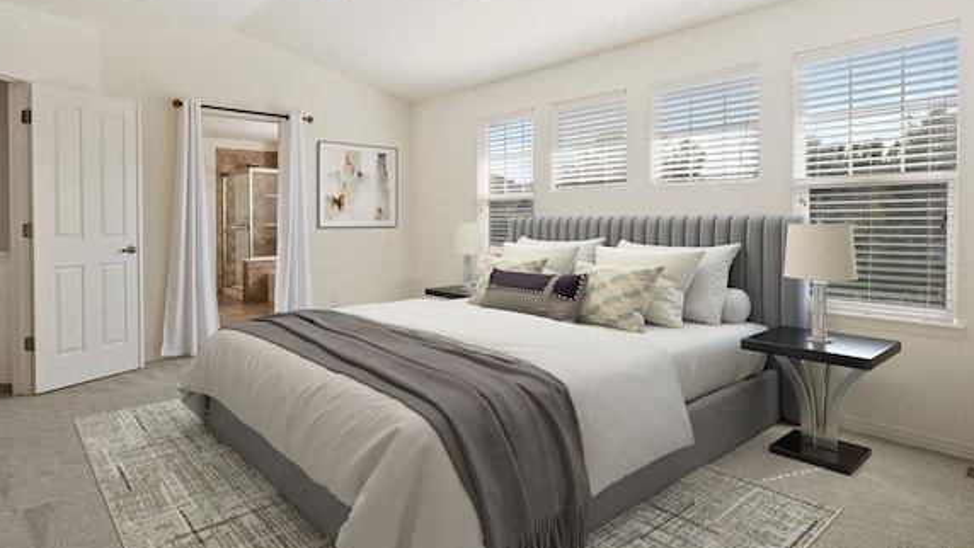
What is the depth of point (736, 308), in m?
3.40
